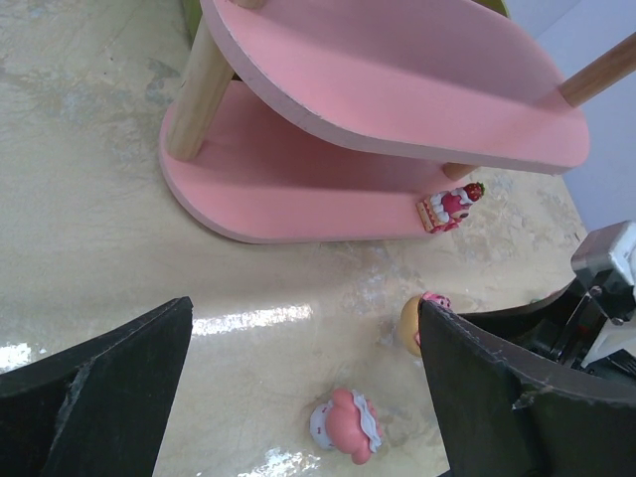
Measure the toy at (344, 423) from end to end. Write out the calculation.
True size ≈ 5.8 cm
Edge pixels: (324, 403), (373, 452)
Apparent size = √((373 − 324)² + (452 − 403)²) = 69 px
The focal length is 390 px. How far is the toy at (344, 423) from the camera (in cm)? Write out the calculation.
Distance from the camera = focal length × true size / apparent size = 390 × 5.8 / 69 = 32.8 cm
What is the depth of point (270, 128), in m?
0.404
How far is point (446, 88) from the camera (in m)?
0.284
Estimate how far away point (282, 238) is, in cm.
36.6
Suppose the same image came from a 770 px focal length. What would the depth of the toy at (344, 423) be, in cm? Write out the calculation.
Distance from the camera = focal length × true size / apparent size = 770 × 5.8 / 69 = 64.7 cm
